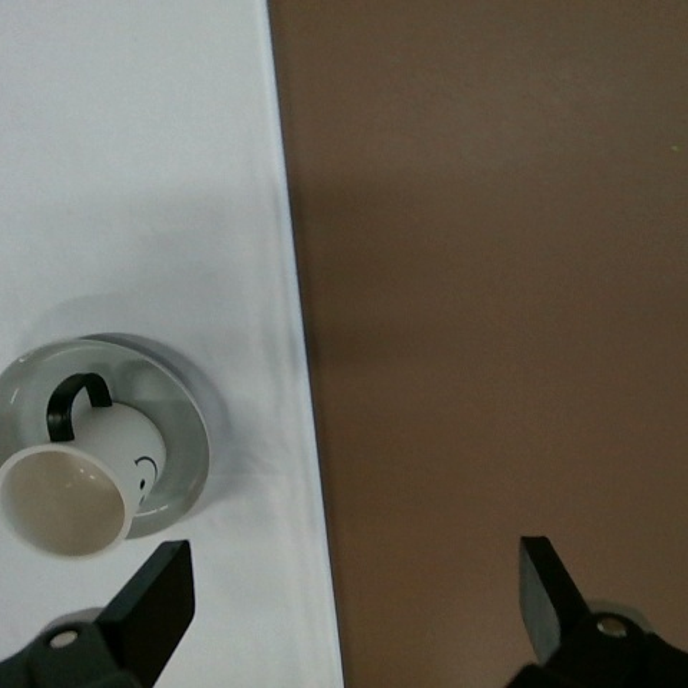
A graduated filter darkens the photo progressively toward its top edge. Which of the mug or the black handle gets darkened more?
the black handle

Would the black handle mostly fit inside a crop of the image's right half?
no

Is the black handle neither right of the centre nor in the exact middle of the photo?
yes

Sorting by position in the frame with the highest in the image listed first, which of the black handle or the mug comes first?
the black handle

